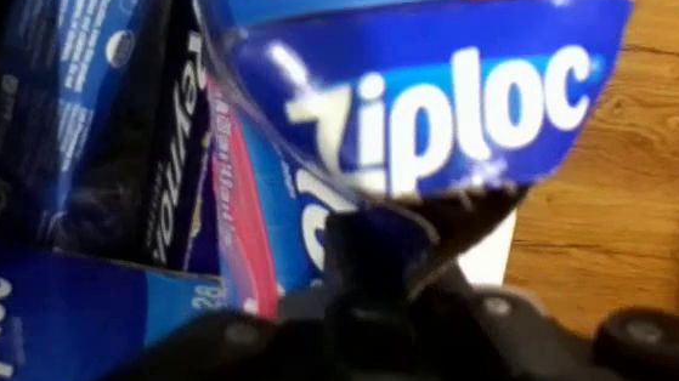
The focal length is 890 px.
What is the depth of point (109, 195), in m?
0.307
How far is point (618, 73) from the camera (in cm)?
96.5
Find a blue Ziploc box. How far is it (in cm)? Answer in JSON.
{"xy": [75, 69], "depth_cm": 27.6}
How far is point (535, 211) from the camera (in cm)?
100.6
